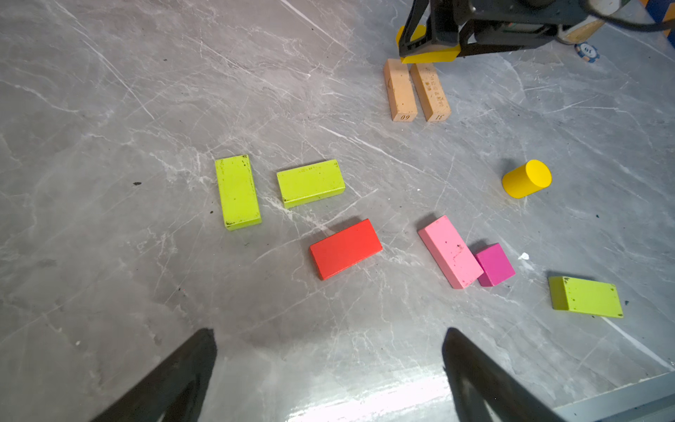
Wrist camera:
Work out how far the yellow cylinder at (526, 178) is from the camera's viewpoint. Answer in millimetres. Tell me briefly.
Close to 246 millimetres.
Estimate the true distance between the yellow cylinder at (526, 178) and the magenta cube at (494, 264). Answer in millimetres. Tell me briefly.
Around 94 millimetres.
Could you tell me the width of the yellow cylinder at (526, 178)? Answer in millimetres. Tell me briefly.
Probably around 29 millimetres.
